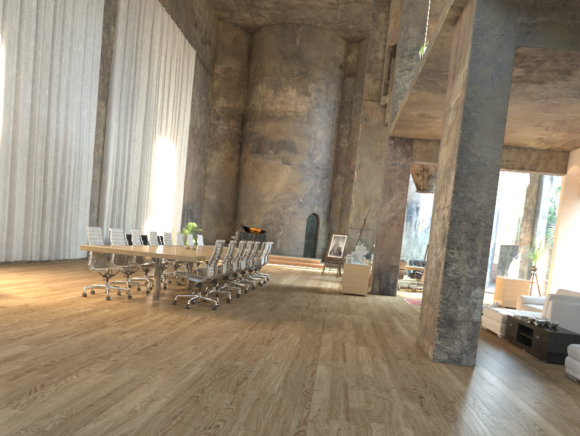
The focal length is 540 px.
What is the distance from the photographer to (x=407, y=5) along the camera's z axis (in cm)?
1344

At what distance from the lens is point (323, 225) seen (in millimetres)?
28006

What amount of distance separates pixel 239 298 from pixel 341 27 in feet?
68.4

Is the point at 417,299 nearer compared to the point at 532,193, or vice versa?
the point at 417,299

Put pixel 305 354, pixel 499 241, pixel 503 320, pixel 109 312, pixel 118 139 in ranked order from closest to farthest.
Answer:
pixel 305 354 < pixel 109 312 < pixel 503 320 < pixel 118 139 < pixel 499 241

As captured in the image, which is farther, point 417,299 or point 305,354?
point 417,299

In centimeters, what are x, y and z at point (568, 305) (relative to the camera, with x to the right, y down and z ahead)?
(403, 126, 761)

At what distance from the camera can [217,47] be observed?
2794cm

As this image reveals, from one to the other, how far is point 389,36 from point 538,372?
1683 cm

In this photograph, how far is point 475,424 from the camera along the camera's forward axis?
3497 mm

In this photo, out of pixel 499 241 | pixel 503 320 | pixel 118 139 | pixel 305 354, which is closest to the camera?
pixel 305 354

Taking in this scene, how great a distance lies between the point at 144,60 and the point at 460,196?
1502 centimetres

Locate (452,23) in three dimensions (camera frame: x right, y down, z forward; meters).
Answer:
(1.93, -2.28, 6.66)

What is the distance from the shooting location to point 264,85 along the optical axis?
27739 millimetres

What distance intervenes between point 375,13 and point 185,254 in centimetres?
1579

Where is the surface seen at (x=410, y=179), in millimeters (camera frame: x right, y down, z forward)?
(5894, -1850, 26572)

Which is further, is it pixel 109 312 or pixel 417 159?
pixel 417 159

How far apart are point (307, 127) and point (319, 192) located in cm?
325

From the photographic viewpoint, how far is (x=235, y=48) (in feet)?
93.3

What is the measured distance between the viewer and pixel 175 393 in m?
3.56

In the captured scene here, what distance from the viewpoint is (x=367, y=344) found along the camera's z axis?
241 inches

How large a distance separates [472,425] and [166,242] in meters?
8.95

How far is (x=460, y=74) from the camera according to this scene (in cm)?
595
